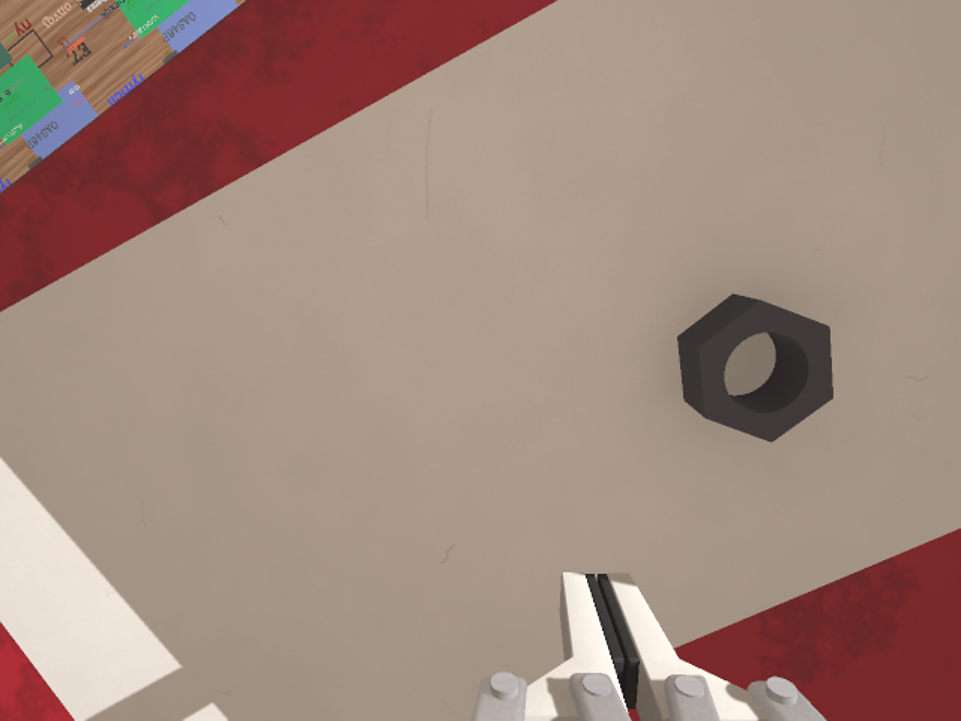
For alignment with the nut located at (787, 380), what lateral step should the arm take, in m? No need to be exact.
Right: 0.07 m.
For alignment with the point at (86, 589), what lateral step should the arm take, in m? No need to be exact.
Left: 0.17 m.
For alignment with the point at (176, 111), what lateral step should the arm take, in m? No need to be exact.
Left: 0.12 m.
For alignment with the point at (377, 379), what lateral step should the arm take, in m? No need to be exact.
Left: 0.06 m.
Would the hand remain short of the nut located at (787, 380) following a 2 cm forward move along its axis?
Yes.
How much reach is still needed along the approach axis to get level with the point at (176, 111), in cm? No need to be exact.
7 cm.
